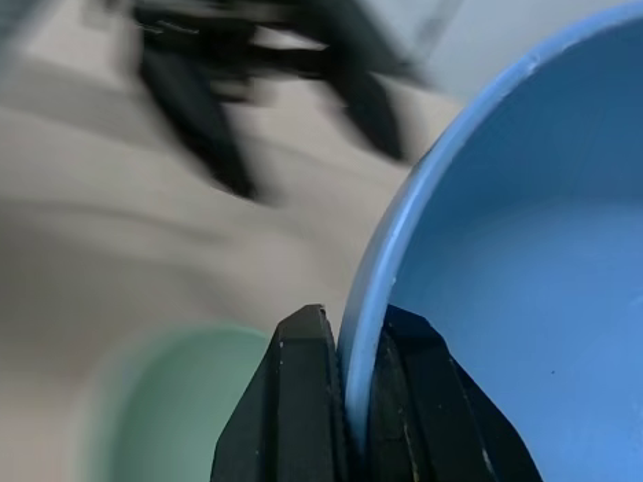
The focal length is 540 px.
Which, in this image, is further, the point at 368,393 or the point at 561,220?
the point at 561,220

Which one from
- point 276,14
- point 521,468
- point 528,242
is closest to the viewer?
point 521,468

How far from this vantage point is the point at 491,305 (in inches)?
4.80

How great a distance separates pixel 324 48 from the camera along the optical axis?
22.0 centimetres

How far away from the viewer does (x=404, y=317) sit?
79 mm

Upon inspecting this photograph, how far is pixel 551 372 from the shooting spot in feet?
0.43

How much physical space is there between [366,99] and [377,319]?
0.15 m

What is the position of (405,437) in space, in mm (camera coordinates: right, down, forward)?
(10, 23, 64)

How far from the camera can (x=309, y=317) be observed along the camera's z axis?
0.08 m

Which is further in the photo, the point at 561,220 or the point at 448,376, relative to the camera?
the point at 561,220

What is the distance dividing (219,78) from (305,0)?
44 millimetres

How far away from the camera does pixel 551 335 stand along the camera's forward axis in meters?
0.13

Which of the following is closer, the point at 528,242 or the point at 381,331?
the point at 381,331

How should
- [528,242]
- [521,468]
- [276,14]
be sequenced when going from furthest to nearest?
1. [276,14]
2. [528,242]
3. [521,468]

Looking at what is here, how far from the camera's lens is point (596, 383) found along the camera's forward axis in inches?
5.27

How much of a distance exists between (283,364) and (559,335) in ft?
0.28

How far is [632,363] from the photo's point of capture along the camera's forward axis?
13.5cm

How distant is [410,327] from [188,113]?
0.432ft

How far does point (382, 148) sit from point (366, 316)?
0.14 meters

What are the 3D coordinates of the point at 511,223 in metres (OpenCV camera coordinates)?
(0.041, -0.004, 0.118)

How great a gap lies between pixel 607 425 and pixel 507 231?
0.06m

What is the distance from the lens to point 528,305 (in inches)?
4.99

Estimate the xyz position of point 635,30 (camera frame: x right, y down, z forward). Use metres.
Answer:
(0.047, -0.031, 0.084)
